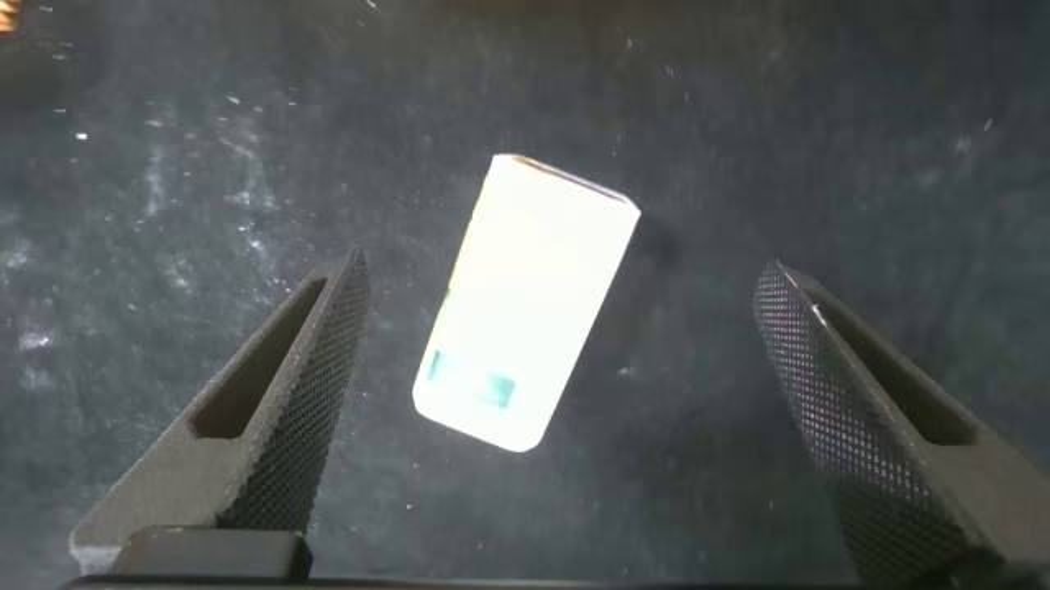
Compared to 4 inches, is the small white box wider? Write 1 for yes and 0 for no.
0
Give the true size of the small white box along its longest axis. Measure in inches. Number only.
3
